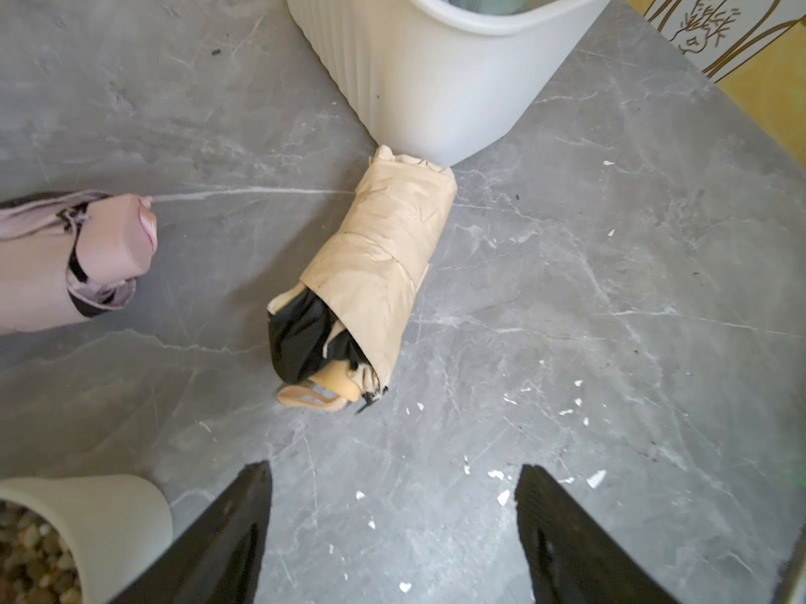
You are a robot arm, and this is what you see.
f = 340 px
With the gripper as reference, the storage box at (453, 78) sits to the right.
Counting only the direction the gripper points, the beige umbrella at (374, 273) is ahead of the jaw tips by 11.2 cm.
Relative to the jaws, the side-to-side position of the beige umbrella at (374, 273) is 0.9 cm to the left.
